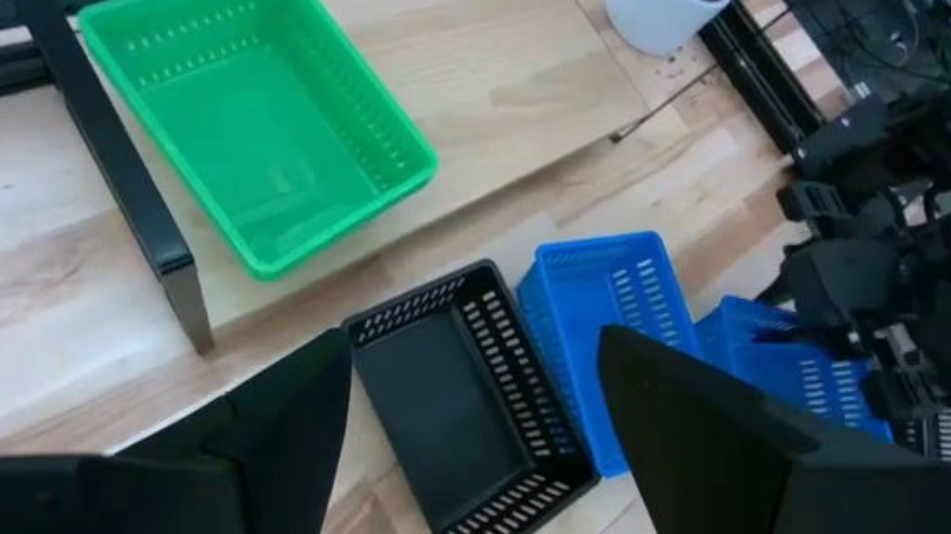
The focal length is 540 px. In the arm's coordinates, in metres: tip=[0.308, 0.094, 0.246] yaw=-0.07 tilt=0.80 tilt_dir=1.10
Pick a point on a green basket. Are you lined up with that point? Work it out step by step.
Green basket: at (277, 125)
Spot straight below the gripper: (289, 429)
Error right in the picture ≈ -0.031 m
Error up in the picture ≈ 0.171 m
Picture right, in the arm's axes = (cos(yaw), sin(yaw)) = (cos(-0.07), sin(-0.07)) = (0.998, -0.070)
Picture up, in the arm's axes = (-sin(yaw), cos(yaw)) = (0.070, 0.998)
Move = error right · picture right + error up · picture up = -0.031 · (0.998, -0.070) + 0.171 · (0.070, 0.998) = (-0.019, 0.173) m
Target = tip + move = (0.308, 0.094) + (-0.019, 0.173) = (0.289, 0.267) m
Length of the move = √((-0.019)² + 0.173²) = 0.174 m
Lined up (within 0.02 m)? 0.174 ≥ 0.02, so no
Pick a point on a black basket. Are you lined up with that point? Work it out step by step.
Black basket: at (465, 400)
Spot straight below the gripper: (289, 429)
Error right in the picture ≈ 0.119 m
Error up in the picture ≈ 0.022 m
Picture right, in the arm's axes = (cos(yaw), sin(yaw)) = (cos(-0.07), sin(-0.07)) = (0.998, -0.070)
Picture up, in the arm's axes = (-sin(yaw), cos(yaw)) = (0.070, 0.998)
Move = error right · picture right + error up · picture up = 0.119 · (0.998, -0.070) + 0.022 · (0.070, 0.998) = (0.120, 0.014) m
Target = tip + move = (0.308, 0.094) + (0.120, 0.014) = (0.428, 0.108) m
Length of the move = √(0.120² + 0.014²) = 0.121 m
Lined up (within 0.02 m)? 0.121 ≥ 0.02, so no
